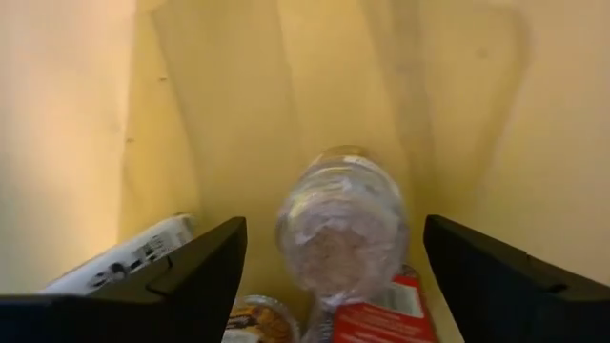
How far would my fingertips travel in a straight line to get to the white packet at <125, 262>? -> Estimated at 7.4 centimeters.
